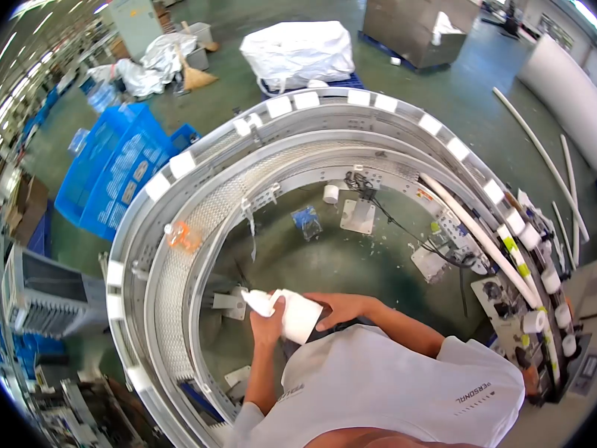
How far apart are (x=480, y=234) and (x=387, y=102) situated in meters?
0.836

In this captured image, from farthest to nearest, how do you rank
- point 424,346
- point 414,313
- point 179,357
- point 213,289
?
point 414,313
point 213,289
point 179,357
point 424,346

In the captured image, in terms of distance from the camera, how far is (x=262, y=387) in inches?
15.83

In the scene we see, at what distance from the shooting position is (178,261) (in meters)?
0.912

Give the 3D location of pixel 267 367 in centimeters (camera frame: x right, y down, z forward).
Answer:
(-7.0, 31.6, 43.1)

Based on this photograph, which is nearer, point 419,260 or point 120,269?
point 120,269

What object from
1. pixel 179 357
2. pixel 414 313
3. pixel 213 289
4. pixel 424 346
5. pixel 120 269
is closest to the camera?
pixel 424 346

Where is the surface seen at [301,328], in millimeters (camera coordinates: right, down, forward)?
(5, 238, 483)

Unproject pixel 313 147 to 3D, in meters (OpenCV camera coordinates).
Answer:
(0.073, -0.371, 1.070)

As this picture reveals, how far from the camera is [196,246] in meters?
0.909

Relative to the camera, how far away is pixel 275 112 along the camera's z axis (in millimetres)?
1082

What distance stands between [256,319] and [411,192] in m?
0.925

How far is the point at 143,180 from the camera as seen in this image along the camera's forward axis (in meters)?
1.228

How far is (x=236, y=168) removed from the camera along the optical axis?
0.996m

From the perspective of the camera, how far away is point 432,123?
997mm

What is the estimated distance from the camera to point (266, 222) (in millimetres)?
1840

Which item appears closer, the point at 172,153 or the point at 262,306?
the point at 262,306

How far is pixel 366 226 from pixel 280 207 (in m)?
0.715

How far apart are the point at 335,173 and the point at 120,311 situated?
1245 mm

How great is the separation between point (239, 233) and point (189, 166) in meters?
0.837

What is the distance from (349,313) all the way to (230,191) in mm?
757

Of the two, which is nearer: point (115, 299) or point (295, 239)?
point (115, 299)

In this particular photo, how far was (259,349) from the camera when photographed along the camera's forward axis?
447 millimetres
